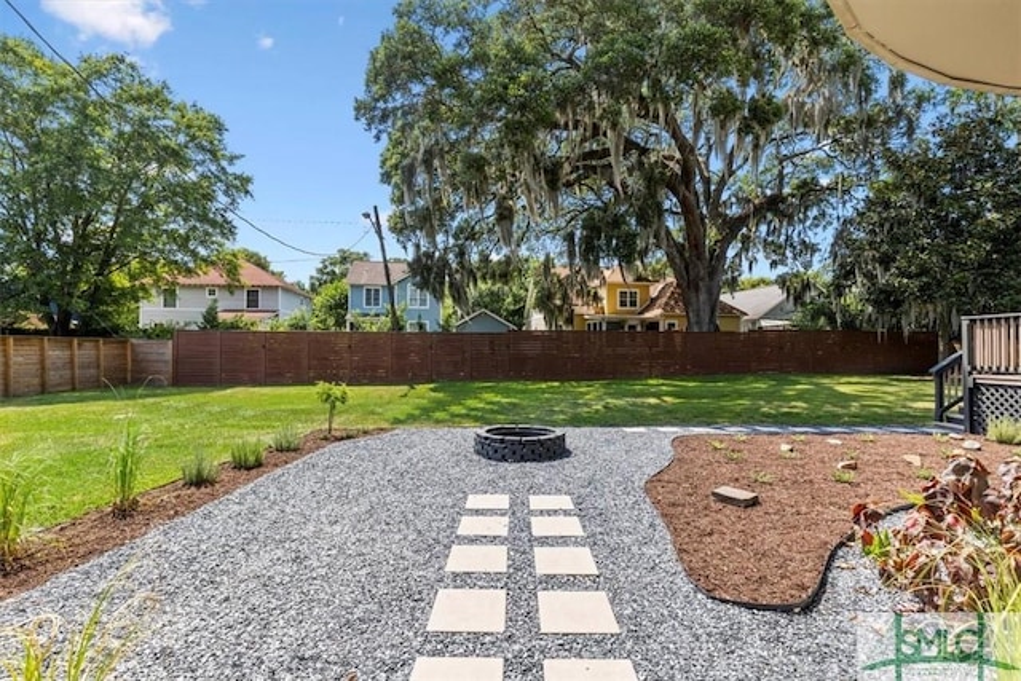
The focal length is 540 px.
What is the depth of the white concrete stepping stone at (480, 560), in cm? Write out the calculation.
Edge pixels: (447, 558), (507, 558)
True span ≈ 31.6 cm
Span in pixels = 507 − 447 = 60 px
Depth = focal length × true span / span in pixels = 540 × 31.6 / 60 = 284.4 cm
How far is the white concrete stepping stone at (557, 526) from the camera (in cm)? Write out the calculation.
Edge pixels: (530, 526), (581, 526)
True span ≈ 31.5 cm
Span in pixels = 581 − 530 = 51 px
Depth = focal length × true span / span in pixels = 540 × 31.5 / 51 = 333.5 cm
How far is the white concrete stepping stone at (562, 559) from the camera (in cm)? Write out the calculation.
Edge pixels: (534, 561), (595, 561)
True span ≈ 31.5 cm
Span in pixels = 595 − 534 = 61 px
Depth = focal length × true span / span in pixels = 540 × 31.5 / 61 = 278.9 cm
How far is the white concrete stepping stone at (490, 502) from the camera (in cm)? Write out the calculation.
Edge pixels: (465, 502), (509, 501)
True span ≈ 31.0 cm
Span in pixels = √((509 − 465)² + (502 − 501)²) = 44 px
Depth = focal length × true span / span in pixels = 540 × 31.0 / 44 = 380.5 cm
